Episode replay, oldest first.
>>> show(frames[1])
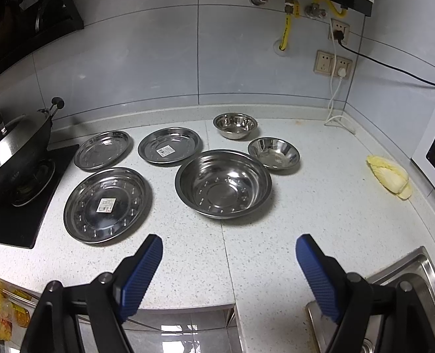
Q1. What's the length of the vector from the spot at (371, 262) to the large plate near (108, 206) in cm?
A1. 56.0 cm

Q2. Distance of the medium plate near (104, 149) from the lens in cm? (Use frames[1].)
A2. 55.3 cm

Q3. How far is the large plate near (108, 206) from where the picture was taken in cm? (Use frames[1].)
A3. 39.4 cm

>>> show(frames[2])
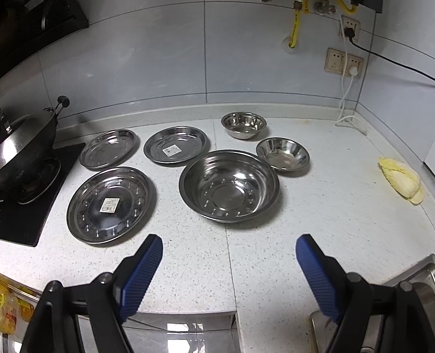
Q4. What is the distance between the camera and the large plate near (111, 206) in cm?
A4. 39.3 cm

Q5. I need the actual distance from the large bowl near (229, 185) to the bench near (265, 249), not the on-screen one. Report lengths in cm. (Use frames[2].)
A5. 15.9 cm

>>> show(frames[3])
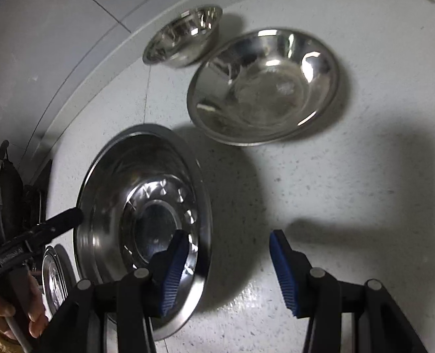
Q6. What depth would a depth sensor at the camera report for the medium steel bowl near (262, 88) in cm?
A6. 16.5 cm

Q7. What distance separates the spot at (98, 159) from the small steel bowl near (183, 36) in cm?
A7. 21.1 cm

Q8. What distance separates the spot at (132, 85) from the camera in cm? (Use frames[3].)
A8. 28.9 cm

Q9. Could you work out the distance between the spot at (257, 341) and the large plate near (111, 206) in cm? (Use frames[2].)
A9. 37.6 cm

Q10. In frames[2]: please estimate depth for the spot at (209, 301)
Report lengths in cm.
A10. 25.6 cm

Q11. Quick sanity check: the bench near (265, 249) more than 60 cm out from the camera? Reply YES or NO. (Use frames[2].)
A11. NO

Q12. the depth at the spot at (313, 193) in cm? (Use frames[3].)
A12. 12.3 cm

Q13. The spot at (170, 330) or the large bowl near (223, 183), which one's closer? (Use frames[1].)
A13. the large bowl near (223, 183)

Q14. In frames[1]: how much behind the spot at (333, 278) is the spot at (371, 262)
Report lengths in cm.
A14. 21.5 cm

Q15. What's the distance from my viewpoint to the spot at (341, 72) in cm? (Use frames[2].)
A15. 54.2 cm

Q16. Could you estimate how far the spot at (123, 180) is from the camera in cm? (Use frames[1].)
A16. 44.4 cm

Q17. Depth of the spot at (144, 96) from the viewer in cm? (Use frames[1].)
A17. 59.0 cm

